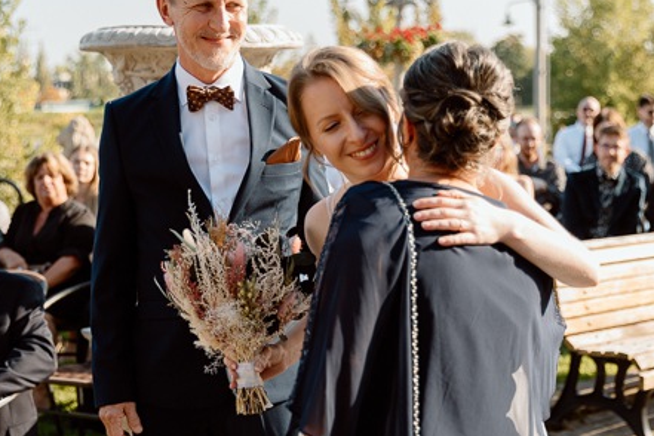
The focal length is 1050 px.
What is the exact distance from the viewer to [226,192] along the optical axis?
8.74 ft

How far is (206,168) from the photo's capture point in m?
2.68

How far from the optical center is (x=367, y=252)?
5.80 feet

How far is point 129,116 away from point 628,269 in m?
4.20

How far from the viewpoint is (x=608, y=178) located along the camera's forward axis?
790 cm

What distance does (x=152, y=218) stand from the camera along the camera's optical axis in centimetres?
264

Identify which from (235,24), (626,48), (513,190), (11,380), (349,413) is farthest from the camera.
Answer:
(626,48)

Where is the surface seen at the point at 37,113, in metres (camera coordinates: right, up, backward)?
(-5.72, 2.07, -20.79)

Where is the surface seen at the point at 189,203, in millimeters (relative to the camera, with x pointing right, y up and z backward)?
(-336, 34, -2561)

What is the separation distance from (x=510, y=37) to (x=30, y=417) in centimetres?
2889

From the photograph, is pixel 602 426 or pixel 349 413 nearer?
pixel 349 413

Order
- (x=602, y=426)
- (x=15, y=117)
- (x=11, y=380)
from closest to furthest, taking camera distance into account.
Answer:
(x=11, y=380)
(x=602, y=426)
(x=15, y=117)

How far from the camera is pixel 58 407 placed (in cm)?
649

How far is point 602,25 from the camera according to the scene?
33119 millimetres

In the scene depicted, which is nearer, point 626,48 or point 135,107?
point 135,107

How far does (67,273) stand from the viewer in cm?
639

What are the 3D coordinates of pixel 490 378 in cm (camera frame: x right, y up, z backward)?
(29, -28, -186)

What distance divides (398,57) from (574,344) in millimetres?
9578

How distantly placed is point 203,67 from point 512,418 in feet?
4.00

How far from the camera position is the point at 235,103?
2.69m

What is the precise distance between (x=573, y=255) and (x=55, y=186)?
5.07m

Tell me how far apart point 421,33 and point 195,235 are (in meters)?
12.1

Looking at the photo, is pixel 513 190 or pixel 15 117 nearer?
pixel 513 190
